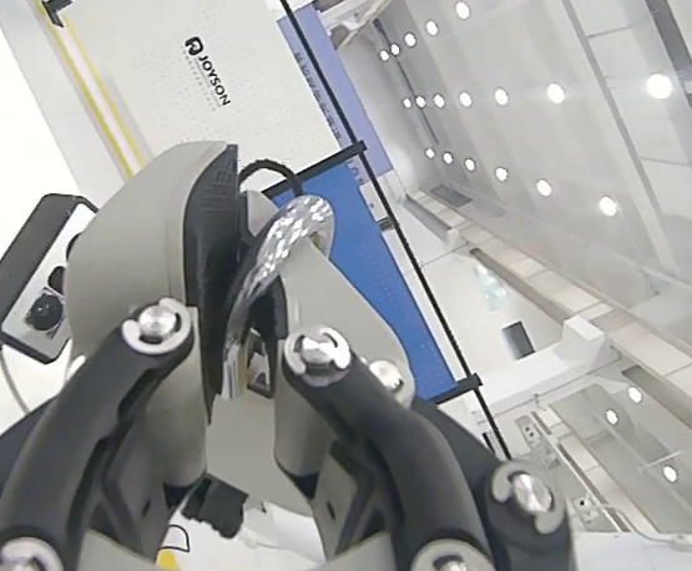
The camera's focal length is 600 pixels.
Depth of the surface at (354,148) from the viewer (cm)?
The surface at (354,148) is at a depth of 295.8 cm.
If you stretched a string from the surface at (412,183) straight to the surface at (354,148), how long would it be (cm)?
A string stretched from the surface at (412,183) to the surface at (354,148) would measure 681.3 cm.
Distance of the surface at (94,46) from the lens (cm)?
The surface at (94,46) sits 272.1 cm from the camera.
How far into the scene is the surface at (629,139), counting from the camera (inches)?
Seen from the camera, the surface at (629,139) lies at a depth of 298.1 in.
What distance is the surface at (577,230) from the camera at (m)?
From the viewpoint of this photo, the surface at (577,230) is 9.140 m away.
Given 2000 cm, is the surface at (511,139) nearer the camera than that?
yes
